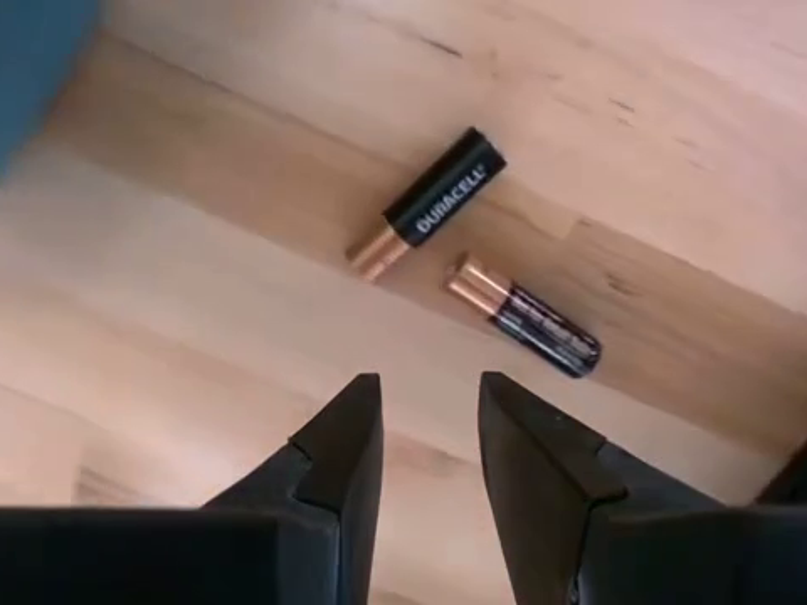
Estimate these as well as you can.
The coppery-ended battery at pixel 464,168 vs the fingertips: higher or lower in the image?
higher
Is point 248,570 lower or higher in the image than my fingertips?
lower
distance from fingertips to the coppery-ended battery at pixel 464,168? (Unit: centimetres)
6.2
